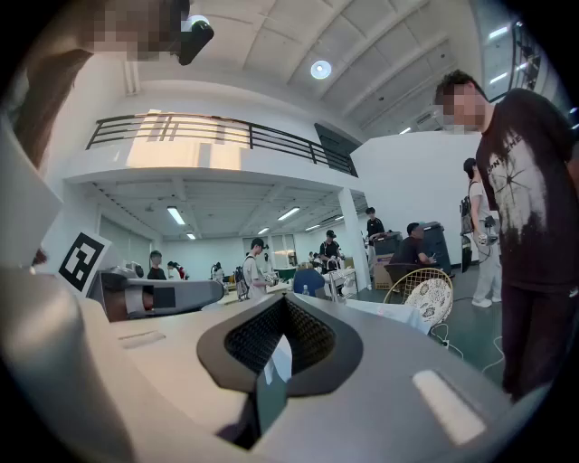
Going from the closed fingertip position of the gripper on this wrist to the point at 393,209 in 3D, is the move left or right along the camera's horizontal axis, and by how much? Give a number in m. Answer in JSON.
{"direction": "right", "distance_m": 2.467}

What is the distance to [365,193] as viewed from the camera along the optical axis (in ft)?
10.929

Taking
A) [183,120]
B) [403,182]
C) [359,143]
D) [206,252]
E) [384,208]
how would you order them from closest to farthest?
[183,120] < [403,182] < [384,208] < [359,143] < [206,252]

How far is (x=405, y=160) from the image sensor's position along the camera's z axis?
234.3 centimetres

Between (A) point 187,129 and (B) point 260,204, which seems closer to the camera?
(A) point 187,129

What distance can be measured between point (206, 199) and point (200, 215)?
1.142 metres

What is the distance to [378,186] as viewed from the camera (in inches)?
118.25

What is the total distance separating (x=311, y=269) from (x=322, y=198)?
300.4 centimetres

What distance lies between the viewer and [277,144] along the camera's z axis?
2538 mm

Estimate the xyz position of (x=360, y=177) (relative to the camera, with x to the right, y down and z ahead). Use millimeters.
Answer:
(2038, -1413, 3438)

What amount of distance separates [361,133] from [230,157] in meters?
5.854

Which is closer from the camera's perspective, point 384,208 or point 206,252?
point 384,208

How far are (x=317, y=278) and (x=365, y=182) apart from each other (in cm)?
305.9

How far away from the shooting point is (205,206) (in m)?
3.241

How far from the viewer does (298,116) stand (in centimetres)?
335.0

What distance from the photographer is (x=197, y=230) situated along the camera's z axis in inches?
191.41

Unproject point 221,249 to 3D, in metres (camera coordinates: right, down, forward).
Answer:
(-3.042, 0.965, 5.874)

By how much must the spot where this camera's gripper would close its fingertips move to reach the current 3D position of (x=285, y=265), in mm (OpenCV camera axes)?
(-87, 1545, 5620)

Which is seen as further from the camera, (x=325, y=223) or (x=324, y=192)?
(x=325, y=223)

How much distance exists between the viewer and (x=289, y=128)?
9.863 ft

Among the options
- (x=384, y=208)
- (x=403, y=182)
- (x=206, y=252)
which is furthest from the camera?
(x=206, y=252)

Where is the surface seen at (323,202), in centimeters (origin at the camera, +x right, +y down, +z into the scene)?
(114.4, -83.3, 424.9)

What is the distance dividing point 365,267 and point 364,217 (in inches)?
138.46

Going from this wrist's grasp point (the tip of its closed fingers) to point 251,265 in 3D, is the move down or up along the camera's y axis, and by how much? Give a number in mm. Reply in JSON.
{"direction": "down", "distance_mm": 472}

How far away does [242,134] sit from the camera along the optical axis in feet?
7.279

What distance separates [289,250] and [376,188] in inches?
162.87

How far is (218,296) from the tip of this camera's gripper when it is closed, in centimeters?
7.2
